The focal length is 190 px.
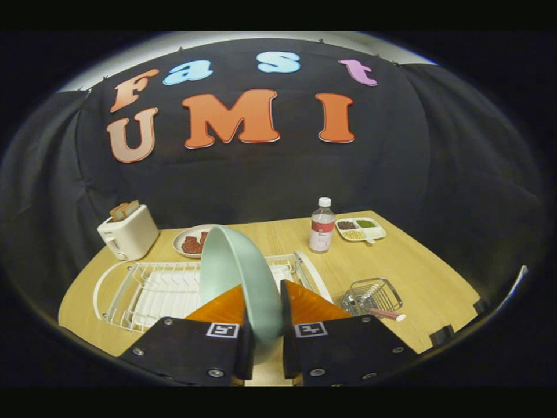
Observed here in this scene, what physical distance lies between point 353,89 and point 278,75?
0.306 meters

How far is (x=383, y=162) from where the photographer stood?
712 millimetres

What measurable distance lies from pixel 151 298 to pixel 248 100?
742mm

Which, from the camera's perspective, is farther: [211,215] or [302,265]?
[211,215]

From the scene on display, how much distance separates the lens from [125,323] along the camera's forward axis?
21.6cm

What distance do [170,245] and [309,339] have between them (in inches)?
24.01

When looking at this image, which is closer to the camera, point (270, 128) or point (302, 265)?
point (302, 265)

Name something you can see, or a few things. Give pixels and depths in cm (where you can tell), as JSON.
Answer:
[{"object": "plate", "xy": [239, 273]}, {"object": "spoon", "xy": [386, 314]}, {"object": "basket", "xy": [370, 295], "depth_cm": 31.2}, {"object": "bottle", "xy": [322, 225], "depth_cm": 45.9}, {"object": "dish rack", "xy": [141, 290], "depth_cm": 33.1}]

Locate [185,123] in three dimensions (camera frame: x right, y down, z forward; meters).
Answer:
(-0.328, -0.363, 0.564)

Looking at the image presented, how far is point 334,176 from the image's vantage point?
0.715 m

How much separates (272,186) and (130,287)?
1.967ft

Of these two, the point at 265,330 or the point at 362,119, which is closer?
the point at 265,330

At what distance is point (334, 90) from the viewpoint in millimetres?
575

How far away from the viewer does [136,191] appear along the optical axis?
2.075 feet

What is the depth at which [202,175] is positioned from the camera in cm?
65.0

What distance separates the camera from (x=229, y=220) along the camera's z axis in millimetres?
734

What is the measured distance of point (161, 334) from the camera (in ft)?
0.174

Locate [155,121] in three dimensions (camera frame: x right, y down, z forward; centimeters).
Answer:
(-45.7, -39.6, 53.8)
